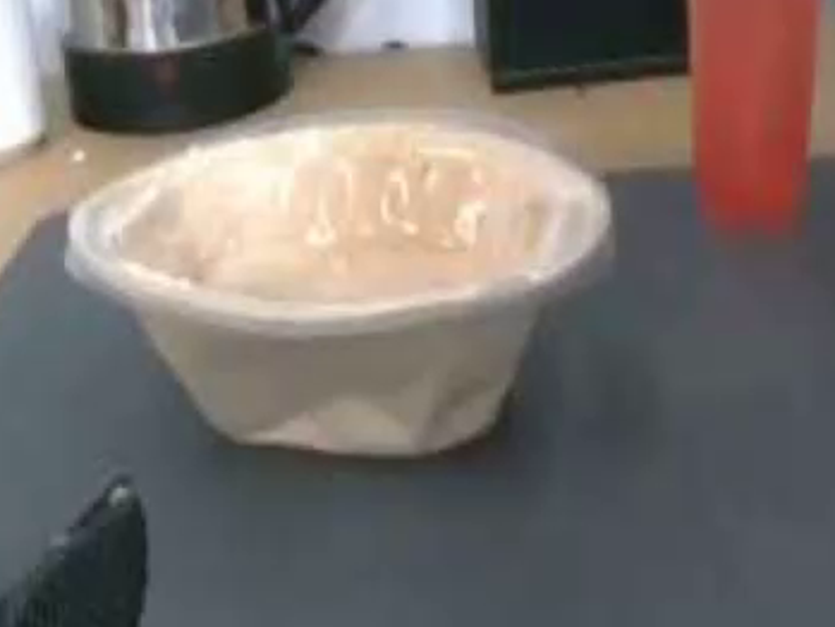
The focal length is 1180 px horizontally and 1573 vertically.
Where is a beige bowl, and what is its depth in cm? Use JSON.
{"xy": [321, 262], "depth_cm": 51.1}
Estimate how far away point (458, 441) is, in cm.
44.8
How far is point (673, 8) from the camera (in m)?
0.80
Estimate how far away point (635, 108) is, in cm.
76.0
